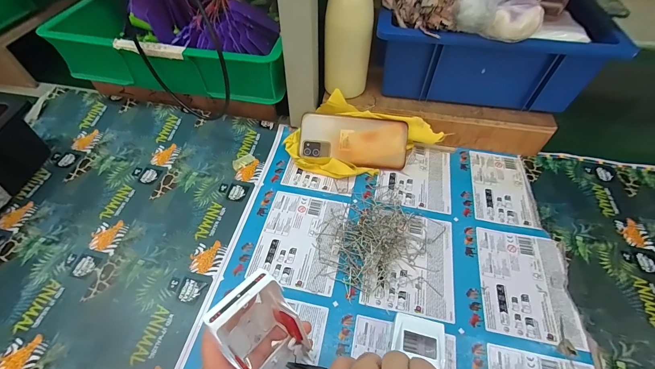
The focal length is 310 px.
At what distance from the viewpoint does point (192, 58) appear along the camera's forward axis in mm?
427

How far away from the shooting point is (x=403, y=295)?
14.28 inches

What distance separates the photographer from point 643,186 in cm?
46.4

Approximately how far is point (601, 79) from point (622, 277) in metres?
2.013

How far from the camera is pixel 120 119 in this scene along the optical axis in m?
0.530

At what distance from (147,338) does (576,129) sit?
249.7 centimetres

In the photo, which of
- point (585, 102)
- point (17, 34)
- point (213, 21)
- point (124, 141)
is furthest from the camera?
point (585, 102)

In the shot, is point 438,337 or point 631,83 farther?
point 631,83

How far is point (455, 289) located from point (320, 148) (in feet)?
0.877

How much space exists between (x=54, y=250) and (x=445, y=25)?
576 mm

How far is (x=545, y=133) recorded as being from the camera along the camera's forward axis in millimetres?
459

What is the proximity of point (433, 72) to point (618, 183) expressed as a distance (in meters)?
0.334

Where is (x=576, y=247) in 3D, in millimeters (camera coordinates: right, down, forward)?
(321, 82, 395)

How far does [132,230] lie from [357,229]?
0.998ft

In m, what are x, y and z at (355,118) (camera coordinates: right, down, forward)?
(0.043, -0.103, 0.478)

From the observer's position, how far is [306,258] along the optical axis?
0.392 m

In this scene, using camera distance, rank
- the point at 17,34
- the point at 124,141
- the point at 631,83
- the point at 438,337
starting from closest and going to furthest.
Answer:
the point at 438,337 < the point at 124,141 < the point at 17,34 < the point at 631,83

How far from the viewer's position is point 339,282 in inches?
14.67

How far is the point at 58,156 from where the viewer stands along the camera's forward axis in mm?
492

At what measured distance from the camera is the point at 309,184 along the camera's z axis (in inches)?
18.15

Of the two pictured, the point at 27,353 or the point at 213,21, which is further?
the point at 213,21

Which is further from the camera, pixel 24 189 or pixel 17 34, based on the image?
pixel 17 34

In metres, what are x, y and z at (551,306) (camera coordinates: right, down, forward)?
(0.259, 0.141, 0.354)
